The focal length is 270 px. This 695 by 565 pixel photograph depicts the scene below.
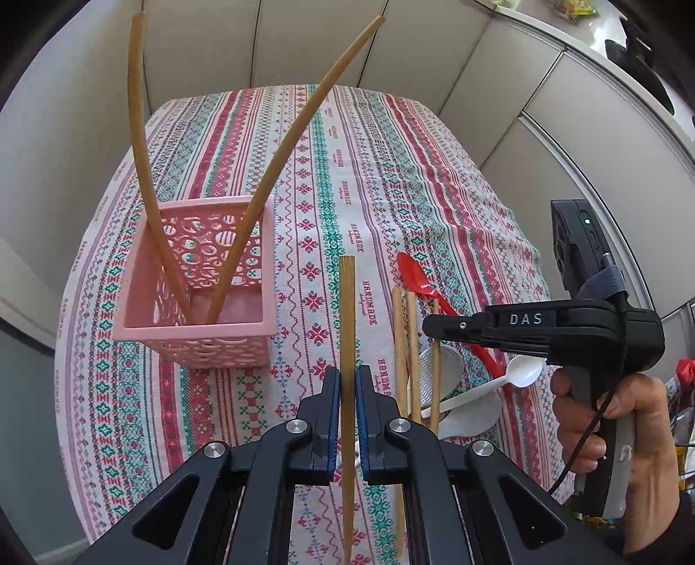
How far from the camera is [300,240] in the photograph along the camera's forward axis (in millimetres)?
241

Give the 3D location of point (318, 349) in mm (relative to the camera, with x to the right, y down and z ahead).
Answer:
(-24, 34, 207)

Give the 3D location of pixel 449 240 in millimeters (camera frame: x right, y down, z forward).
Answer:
(117, -75, 291)

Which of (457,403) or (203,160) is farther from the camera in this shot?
(203,160)

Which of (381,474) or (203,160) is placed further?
(203,160)

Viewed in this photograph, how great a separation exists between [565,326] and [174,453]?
0.264 metres

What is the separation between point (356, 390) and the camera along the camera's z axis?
0.349 feet

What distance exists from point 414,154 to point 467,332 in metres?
0.315

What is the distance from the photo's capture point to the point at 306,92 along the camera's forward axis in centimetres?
38.6

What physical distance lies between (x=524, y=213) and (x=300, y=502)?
0.906 metres

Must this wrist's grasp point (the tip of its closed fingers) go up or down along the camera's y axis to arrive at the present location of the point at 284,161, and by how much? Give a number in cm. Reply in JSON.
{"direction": "up", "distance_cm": 10.2}

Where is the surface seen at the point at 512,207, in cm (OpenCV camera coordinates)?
(53.9, -32.3, 72.3)

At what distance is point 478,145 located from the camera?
78.5 cm

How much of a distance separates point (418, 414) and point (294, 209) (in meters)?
0.230

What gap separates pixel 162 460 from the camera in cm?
13.9

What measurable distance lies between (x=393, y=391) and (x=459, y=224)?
231 millimetres

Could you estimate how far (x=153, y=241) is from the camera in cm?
11.4

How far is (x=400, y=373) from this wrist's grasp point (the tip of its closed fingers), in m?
0.095

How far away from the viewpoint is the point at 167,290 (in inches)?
5.45

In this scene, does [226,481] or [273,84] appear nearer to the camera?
[226,481]

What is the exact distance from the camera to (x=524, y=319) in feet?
0.403

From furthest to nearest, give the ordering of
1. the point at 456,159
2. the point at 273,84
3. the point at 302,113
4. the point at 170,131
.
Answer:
1. the point at 273,84
2. the point at 456,159
3. the point at 170,131
4. the point at 302,113

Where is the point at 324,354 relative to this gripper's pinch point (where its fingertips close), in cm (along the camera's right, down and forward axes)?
(-1.9, 0.4, 7.6)

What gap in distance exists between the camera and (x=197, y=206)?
0.118m

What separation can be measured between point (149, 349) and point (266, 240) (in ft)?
0.483

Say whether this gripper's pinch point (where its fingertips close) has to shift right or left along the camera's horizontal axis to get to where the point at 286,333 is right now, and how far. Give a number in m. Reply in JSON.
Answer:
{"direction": "left", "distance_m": 0.049}

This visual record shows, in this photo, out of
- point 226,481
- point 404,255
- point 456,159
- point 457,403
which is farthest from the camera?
point 456,159
